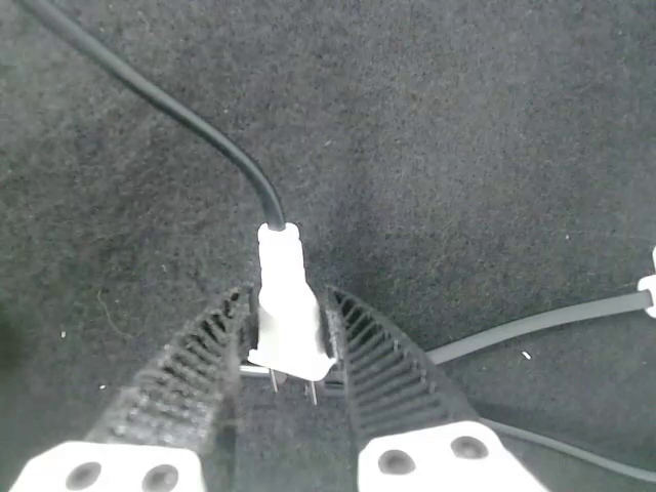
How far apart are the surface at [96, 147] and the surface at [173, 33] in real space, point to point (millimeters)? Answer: 49
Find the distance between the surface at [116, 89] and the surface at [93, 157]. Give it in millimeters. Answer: 26
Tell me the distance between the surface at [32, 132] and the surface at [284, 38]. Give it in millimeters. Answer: 98
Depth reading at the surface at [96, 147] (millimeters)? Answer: 169
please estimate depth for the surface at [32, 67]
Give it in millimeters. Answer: 167
